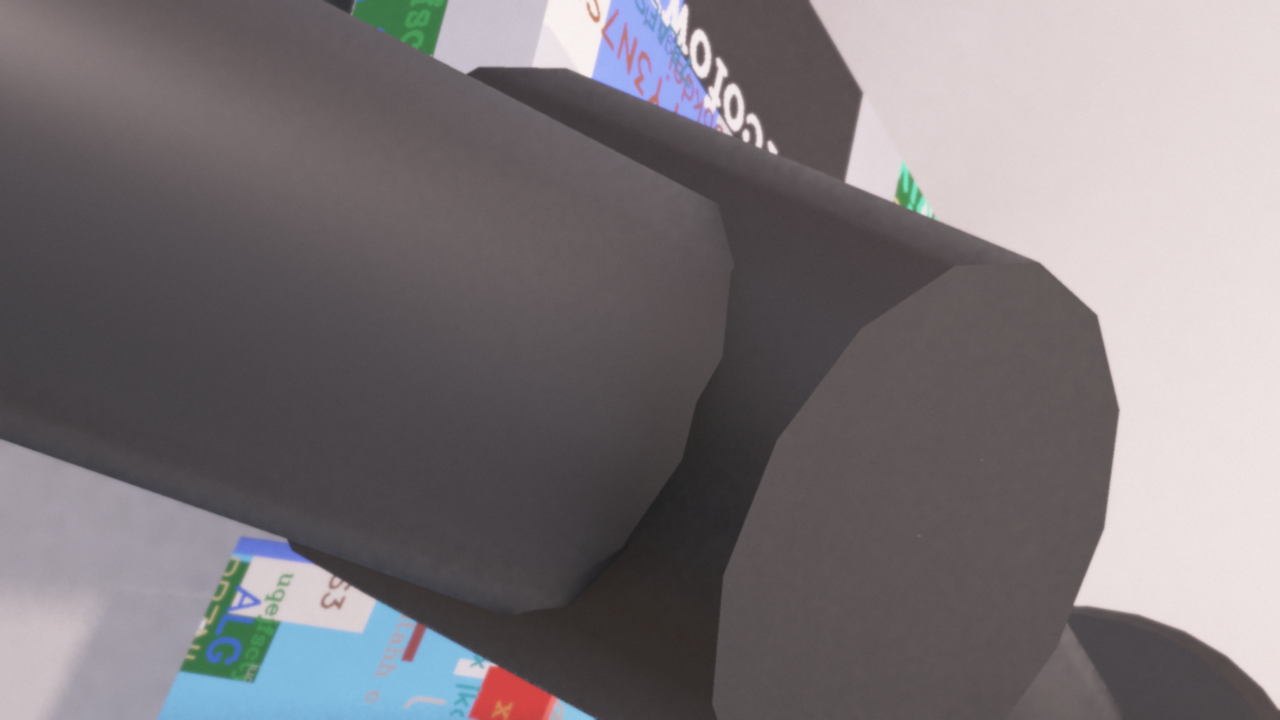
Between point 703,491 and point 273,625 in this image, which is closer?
point 703,491

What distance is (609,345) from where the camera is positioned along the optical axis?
561 mm

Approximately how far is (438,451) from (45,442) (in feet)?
0.175

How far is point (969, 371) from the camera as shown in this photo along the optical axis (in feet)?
1.958

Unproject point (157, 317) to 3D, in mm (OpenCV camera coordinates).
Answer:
(-57, -5, 499)

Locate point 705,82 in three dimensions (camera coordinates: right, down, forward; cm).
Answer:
(1.2, -5.0, 75.5)

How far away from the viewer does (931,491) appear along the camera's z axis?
0.600 m

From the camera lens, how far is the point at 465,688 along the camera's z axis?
0.820m

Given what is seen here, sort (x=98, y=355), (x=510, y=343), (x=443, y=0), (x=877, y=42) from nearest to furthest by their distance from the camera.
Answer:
1. (x=98, y=355)
2. (x=510, y=343)
3. (x=443, y=0)
4. (x=877, y=42)

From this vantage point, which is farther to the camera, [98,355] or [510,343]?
[510,343]

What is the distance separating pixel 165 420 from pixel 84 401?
1.3 cm

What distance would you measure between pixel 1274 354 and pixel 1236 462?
0.025m

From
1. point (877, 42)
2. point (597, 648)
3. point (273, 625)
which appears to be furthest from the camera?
point (877, 42)

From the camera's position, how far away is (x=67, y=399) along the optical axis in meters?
0.505

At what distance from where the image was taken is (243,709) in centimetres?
83.9

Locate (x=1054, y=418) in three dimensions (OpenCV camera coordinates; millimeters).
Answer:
(61, 9, 617)

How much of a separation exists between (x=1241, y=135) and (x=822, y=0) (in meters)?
0.112

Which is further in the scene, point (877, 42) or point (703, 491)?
point (877, 42)

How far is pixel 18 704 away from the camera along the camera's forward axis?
90.5 cm

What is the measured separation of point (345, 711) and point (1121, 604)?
0.154m

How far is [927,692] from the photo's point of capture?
61.7 cm

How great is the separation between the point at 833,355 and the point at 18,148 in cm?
14.2

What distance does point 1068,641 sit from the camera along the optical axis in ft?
2.273
